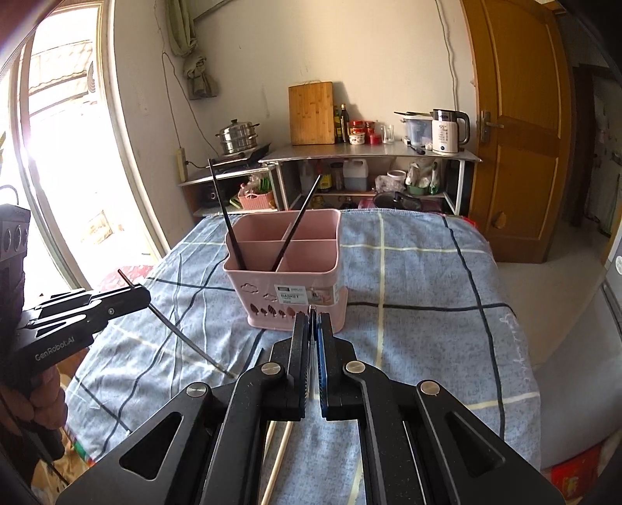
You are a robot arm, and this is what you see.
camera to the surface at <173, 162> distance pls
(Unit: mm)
1335
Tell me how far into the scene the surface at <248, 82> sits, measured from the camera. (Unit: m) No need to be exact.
1.34
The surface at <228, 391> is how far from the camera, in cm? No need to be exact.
7
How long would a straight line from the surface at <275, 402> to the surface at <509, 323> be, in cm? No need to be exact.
37
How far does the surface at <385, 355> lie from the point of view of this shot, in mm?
274
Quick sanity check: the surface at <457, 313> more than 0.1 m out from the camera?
yes
